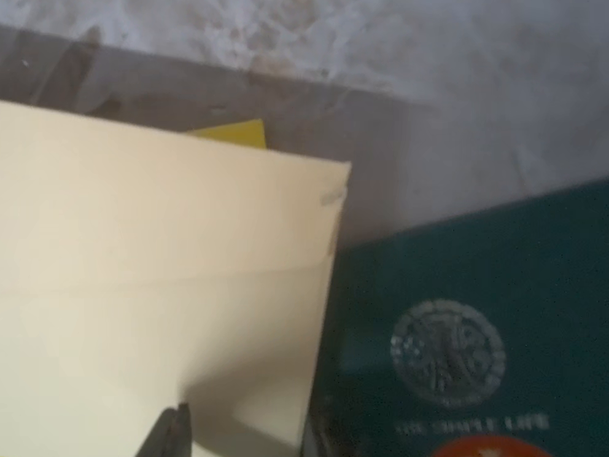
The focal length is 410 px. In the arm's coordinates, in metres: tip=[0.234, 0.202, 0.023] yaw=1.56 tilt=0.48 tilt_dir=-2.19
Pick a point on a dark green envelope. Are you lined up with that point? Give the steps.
Dark green envelope: at (591, 303)
Spot straight below the gripper: (250, 424)
Offset right in the picture ≈ 0.061 m
Offset up in the picture ≈ 0.037 m
Picture right, in the arm's axes = (cos(yaw), sin(yaw)) = (cos(1.56), sin(1.56)) = (0.011, 1.000)
Picture up, in the arm's axes = (-sin(yaw), cos(yaw)) = (-1.000, 0.011)
Move = offset right × picture right + offset up × picture up = 0.061 × (0.011, 1.000) + 0.037 × (-1.000, 0.011) = (-0.036, 0.061) m
Target = tip + move = (0.234, 0.202) + (-0.036, 0.061) = (0.198, 0.263) m
Distance to move = √((-0.036)² + 0.061²) = 0.071 m
Lined up (within 0.02 m)? 0.071 ≥ 0.02, so no
